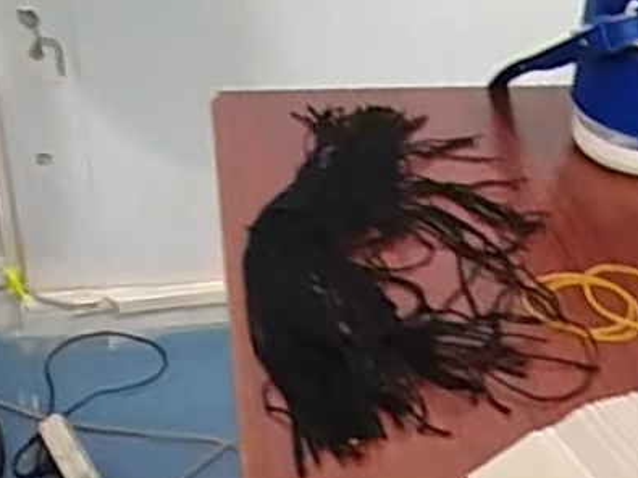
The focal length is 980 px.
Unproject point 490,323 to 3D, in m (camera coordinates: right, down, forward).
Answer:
(0.075, 0.037, 0.433)

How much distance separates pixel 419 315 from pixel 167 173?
0.977 m

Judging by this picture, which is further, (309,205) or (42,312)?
(42,312)

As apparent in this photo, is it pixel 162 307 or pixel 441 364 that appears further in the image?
pixel 162 307

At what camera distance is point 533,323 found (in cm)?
43.5

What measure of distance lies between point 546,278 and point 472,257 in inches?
1.49

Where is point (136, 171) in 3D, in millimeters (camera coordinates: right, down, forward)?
(-254, -94, 1375)

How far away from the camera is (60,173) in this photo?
4.594 feet

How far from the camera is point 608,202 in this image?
56.7 cm

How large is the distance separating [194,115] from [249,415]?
0.919m

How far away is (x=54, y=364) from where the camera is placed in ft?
4.907

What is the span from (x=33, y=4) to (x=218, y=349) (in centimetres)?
59.0

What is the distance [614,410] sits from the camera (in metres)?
0.376

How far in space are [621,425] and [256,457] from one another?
0.456ft

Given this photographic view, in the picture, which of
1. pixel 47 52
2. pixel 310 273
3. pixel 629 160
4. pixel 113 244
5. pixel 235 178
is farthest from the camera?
pixel 113 244

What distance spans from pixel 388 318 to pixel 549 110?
29.5cm

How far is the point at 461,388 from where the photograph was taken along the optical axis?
407 millimetres

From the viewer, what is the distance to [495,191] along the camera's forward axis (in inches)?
21.20

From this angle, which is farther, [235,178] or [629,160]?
[235,178]

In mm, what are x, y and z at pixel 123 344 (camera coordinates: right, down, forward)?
(-301, 163, 1530)

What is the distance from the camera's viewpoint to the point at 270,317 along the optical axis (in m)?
0.430

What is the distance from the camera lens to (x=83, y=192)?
142.2 centimetres

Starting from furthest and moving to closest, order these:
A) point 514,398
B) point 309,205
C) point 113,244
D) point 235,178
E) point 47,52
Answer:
point 113,244 > point 47,52 > point 235,178 > point 309,205 > point 514,398
